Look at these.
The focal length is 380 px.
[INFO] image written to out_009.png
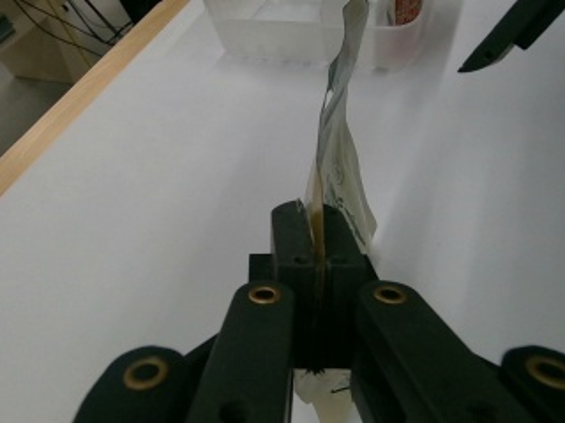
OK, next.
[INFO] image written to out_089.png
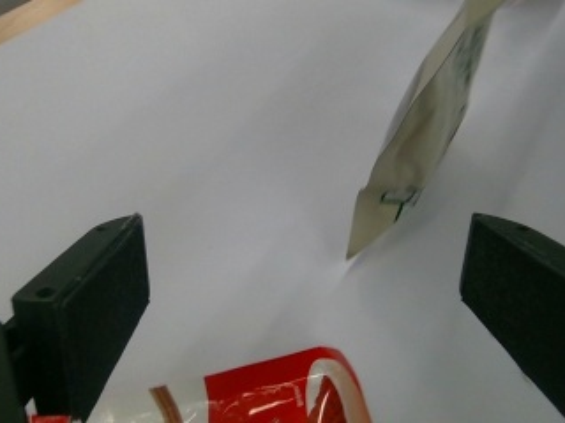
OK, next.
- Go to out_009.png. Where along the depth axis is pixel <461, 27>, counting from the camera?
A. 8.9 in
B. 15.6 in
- B.
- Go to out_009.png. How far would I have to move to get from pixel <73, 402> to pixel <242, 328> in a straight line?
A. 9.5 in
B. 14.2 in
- A.
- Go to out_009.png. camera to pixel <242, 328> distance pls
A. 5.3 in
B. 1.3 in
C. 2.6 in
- C.
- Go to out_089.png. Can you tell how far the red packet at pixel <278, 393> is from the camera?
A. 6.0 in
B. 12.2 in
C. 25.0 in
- A.
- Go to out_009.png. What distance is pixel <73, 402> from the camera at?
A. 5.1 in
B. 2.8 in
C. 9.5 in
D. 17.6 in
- C.
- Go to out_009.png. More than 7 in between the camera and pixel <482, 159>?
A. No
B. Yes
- B.
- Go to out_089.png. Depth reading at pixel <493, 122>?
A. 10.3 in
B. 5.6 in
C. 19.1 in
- A.
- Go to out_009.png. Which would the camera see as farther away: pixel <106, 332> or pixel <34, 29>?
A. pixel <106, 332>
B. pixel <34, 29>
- B.
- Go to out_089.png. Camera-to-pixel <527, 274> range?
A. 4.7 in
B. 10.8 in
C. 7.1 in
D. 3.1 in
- D.
